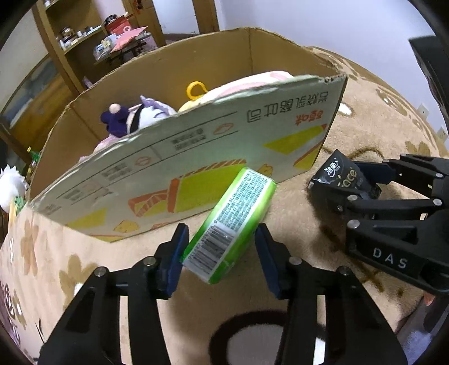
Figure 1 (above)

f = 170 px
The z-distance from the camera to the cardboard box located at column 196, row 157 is 9.1 cm.
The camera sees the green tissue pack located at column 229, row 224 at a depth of 9.7 cm.
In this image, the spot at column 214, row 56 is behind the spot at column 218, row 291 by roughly 3.4 cm.
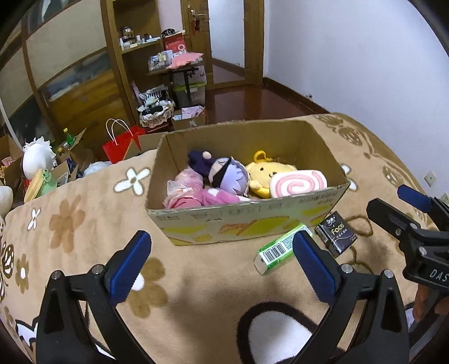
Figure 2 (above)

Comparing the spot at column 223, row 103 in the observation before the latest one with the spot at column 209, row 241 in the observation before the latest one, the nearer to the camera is the spot at column 223, row 103 in the observation before the latest one.
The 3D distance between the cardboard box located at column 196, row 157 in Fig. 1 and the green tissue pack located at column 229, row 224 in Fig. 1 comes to 4.2 cm.
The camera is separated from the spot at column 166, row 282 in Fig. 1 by 6.6 cm.
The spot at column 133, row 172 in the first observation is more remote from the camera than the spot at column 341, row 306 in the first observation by 3.8 cm.
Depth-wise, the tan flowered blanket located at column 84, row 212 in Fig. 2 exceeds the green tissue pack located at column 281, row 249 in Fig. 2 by 10.2 cm.
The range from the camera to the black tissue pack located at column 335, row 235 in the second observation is 21.5 cm.
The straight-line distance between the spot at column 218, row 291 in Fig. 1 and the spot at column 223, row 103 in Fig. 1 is 13.8 cm.
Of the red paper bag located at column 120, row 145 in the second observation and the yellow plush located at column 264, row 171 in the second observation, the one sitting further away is the red paper bag.
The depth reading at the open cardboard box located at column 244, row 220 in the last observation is 19.7 cm.
